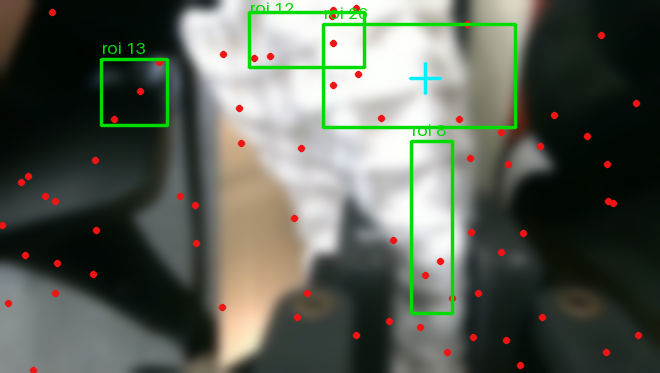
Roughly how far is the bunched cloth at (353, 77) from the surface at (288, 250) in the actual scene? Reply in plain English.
Straight-line distance, the bunched cloth at (353, 77) to the surface at (288, 250): 247 millimetres.
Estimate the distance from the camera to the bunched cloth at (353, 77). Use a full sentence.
The distance between the lens and the bunched cloth at (353, 77) is 79 millimetres.
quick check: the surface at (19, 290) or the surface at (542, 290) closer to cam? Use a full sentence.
Weighing the surface at (19, 290) against the surface at (542, 290) for camera distance, the nearer is the surface at (542, 290).
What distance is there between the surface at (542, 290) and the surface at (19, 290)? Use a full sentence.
The surface at (542, 290) and the surface at (19, 290) sit about 1560 millimetres from each other.
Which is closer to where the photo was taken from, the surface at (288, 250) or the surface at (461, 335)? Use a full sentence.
Measured from the camera, the closer of the surface at (288, 250) and the surface at (461, 335) is the surface at (461, 335).
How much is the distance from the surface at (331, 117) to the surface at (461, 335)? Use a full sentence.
The actual distance between the surface at (331, 117) and the surface at (461, 335) is close to 45 millimetres.
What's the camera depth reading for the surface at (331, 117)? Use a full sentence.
The distance between the lens and the surface at (331, 117) is 85 millimetres.
